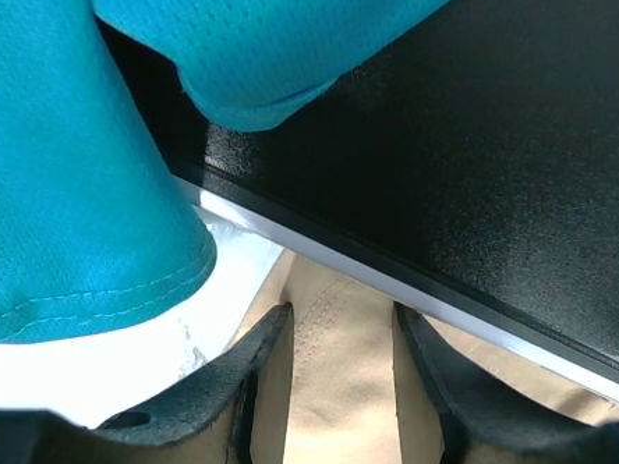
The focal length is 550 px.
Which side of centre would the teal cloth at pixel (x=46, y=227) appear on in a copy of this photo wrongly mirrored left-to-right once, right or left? Right
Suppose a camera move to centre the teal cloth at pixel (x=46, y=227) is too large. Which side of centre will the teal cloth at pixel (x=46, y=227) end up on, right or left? Right
